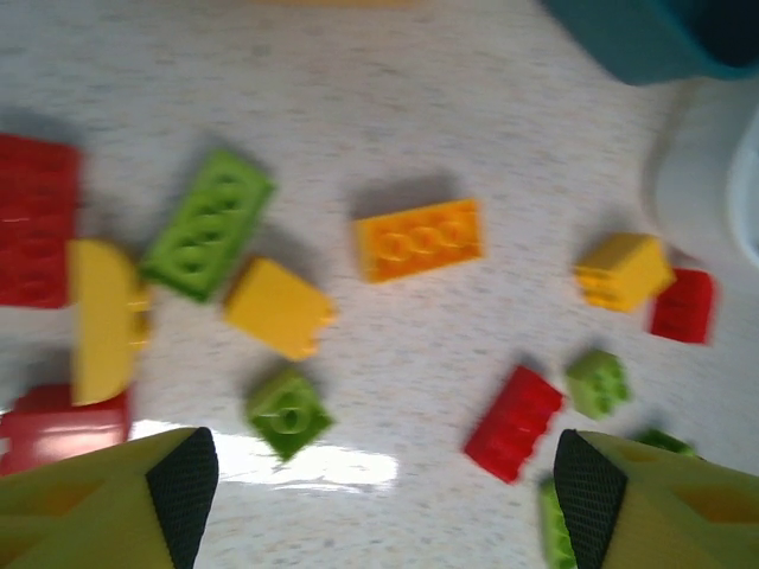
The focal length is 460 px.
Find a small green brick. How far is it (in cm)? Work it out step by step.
Location: (193, 254)
Edges: (172, 287), (249, 164)
Size in pixels = sqrt((249 - 172)**2 + (287 - 164)**2) = 145 px
Physical size ~ 6.3 cm
Distance from the camera = focal length * physical size / size in pixels = 460 * 6.3 / 145 = 20.0 cm
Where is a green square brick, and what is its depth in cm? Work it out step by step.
Location: (597, 379)
Edges: (588, 352), (607, 415)
Size in pixels = sqrt((607 - 588)**2 + (415 - 352)**2) = 66 px
Physical size ~ 4.0 cm
Distance from the camera = focal length * physical size / size in pixels = 460 * 4.0 / 66 = 27.9 cm
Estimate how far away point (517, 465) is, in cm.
27.0
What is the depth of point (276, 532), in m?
0.24
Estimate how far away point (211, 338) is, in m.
0.22
